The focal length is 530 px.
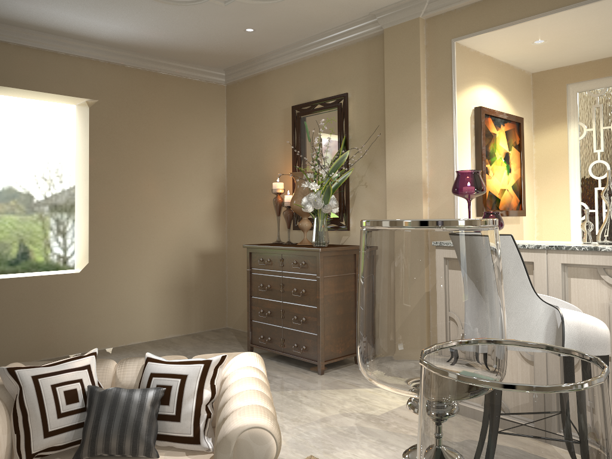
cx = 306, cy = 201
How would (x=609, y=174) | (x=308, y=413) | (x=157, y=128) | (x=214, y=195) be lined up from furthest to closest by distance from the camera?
1. (x=214, y=195)
2. (x=157, y=128)
3. (x=308, y=413)
4. (x=609, y=174)

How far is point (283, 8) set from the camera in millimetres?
3458

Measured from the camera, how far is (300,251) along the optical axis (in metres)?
3.52

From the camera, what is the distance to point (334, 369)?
3511mm

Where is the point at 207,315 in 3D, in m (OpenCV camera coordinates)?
(-0.89, 1.03, 4.76)

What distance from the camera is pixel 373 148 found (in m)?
3.66

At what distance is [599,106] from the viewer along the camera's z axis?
3.62 m

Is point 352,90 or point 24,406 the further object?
point 352,90

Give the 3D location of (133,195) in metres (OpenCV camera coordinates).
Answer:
(-1.41, -0.05, 4.32)

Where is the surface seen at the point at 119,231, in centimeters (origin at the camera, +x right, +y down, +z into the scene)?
(-149, 24, 423)

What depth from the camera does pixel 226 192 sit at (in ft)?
16.2

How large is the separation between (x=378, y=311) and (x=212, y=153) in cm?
416

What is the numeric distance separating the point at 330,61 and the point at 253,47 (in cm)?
71

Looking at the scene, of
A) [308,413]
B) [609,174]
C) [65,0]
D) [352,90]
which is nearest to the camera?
[609,174]

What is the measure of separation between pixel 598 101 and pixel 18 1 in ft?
12.7

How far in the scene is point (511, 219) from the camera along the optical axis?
3.66m

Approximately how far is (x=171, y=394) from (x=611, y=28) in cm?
304

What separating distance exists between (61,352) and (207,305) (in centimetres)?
127

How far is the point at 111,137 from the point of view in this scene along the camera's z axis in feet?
13.8

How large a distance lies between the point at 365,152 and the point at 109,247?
7.03 feet

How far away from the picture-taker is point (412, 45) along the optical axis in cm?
337

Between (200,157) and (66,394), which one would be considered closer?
(66,394)
